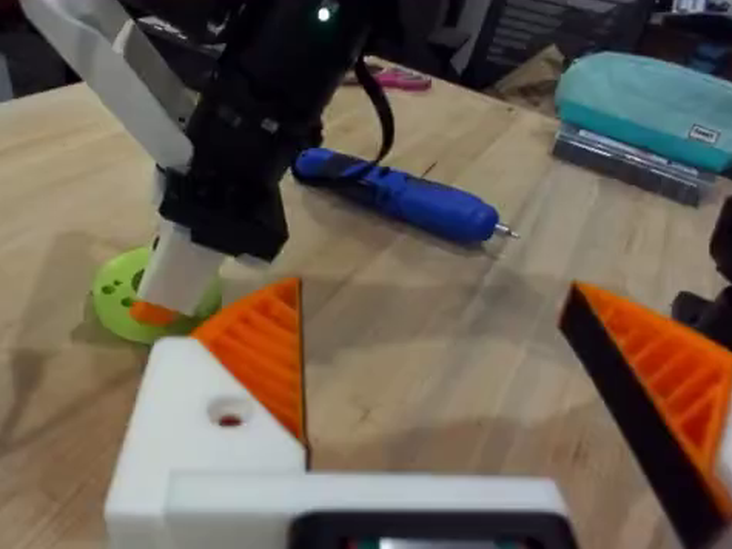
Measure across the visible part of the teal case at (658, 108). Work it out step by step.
Actual size ≈ 11.2 cm
Endpoints: (646, 149), (673, 65)
Size in pixels = √((673 - 646)² + (149 - 65)²) = 88 px
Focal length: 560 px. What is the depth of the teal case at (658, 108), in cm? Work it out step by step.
Depth = focal length × actual size / size in pixels = 560 × 11.2 / 88 = 71.3 cm
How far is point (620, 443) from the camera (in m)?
0.373
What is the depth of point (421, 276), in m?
0.490
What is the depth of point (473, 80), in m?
1.813
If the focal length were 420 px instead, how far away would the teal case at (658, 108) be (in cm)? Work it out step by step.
Depth = focal length × actual size / size in pixels = 420 × 11.2 / 88 = 53.5 cm
